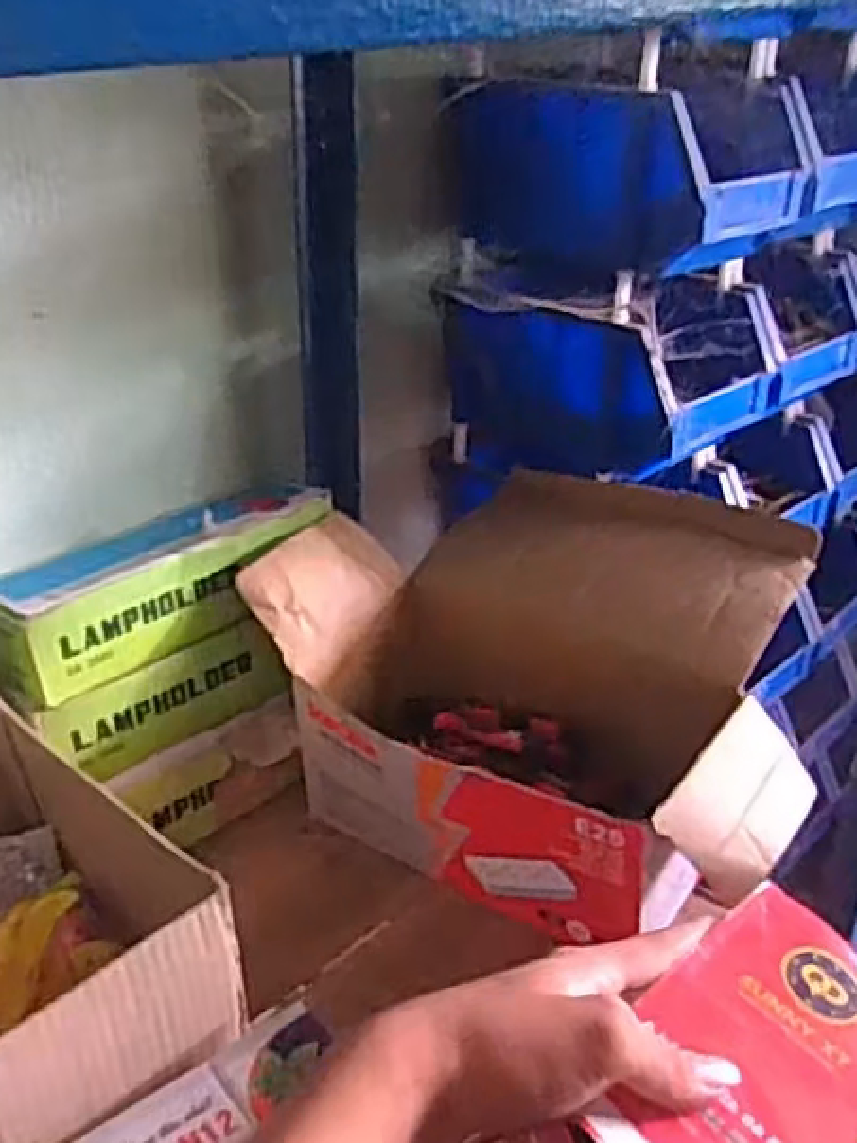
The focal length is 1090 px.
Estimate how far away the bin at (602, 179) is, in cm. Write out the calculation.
Edge pixels: (446, 165), (804, 194)
Real span: about 26.5 cm
Apparent span = sqrt((804 - 446)^2 + (194 - 165)^2) = 359 px
Distance = focal length * real span / apparent span = 1090 * 26.5 / 359 = 80.5 cm
